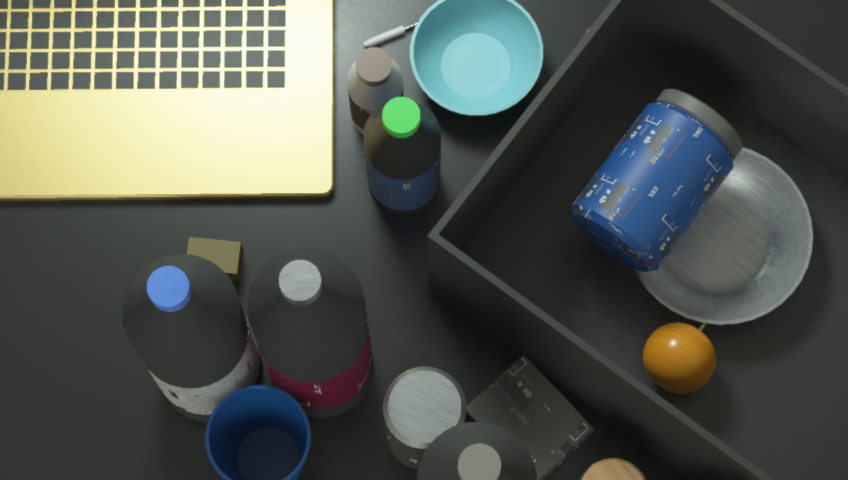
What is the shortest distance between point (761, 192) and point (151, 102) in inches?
21.14

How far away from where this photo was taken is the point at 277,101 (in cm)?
184.1

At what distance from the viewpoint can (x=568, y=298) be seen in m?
1.804

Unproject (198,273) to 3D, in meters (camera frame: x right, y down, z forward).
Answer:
(-0.165, 0.025, 1.540)

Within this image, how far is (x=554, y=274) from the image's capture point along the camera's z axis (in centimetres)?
181.0

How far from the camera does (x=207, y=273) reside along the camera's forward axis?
61.06 inches

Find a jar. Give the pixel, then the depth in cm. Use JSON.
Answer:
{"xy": [657, 180], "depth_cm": 170.1}

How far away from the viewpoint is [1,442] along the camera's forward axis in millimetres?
1777

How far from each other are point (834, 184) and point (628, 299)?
0.209 m

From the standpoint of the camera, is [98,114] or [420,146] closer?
[420,146]

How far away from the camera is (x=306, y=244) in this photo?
1.820 m

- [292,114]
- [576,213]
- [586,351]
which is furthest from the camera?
[292,114]

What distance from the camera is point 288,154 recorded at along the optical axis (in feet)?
5.999

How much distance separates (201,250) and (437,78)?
0.259 metres

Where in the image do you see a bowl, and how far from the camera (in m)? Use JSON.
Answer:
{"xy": [738, 248], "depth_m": 1.811}

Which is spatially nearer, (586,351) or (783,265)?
(586,351)

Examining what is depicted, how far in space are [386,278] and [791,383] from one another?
1.171 ft

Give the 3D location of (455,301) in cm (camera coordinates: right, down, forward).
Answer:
(2.7, 5.2, 178.6)

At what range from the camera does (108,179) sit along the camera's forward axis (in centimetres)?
182.3
